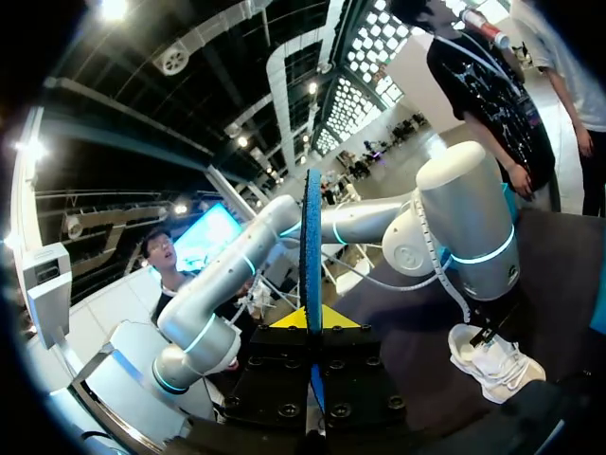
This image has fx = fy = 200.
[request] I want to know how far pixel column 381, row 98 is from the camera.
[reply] ~5918 mm
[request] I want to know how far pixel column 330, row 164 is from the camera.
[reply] ~7617 mm
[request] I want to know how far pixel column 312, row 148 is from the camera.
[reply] ~7872 mm
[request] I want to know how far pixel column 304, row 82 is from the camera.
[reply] ~5603 mm
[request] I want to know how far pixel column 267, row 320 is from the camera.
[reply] ~3703 mm
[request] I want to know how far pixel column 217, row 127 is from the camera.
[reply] ~5331 mm
